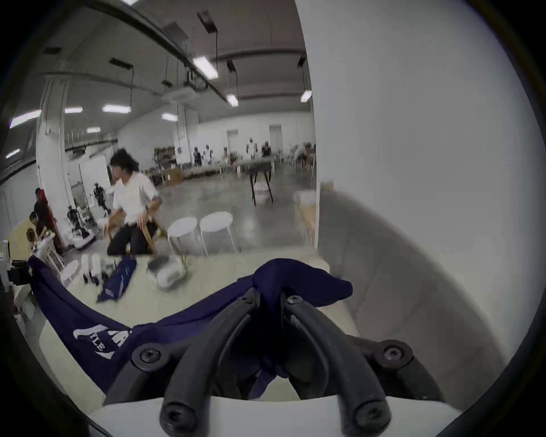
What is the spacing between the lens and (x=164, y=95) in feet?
10.732

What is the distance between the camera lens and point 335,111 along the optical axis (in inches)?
24.23

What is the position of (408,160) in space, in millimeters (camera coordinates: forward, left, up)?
(258, -299, 128)

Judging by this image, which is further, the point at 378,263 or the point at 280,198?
the point at 280,198

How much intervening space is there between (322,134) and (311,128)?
6291mm

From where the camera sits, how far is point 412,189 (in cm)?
26.2

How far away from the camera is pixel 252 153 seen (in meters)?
6.422

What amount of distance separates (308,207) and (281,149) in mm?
4638

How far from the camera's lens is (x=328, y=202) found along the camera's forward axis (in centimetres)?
65.5

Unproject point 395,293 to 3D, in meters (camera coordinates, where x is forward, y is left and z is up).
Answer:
(0.261, -0.267, -0.161)

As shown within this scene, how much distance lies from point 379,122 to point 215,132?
23.915 ft

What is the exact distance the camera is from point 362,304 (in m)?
0.400

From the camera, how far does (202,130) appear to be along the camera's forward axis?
602.6 cm

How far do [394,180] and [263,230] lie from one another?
195.3cm

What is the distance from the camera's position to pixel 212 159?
6456mm

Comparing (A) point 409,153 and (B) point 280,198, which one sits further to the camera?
(B) point 280,198

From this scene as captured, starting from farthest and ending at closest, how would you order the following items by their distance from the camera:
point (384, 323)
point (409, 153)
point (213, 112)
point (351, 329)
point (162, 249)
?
point (213, 112) > point (162, 249) > point (351, 329) > point (384, 323) > point (409, 153)

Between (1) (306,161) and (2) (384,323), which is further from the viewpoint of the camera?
(1) (306,161)

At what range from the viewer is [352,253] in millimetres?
472

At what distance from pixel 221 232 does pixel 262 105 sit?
6691mm

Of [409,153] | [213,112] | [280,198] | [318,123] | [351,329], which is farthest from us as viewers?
[213,112]

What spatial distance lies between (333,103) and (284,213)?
83.62 inches

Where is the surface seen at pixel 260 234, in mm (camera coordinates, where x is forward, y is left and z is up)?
(2146, 161, -198)
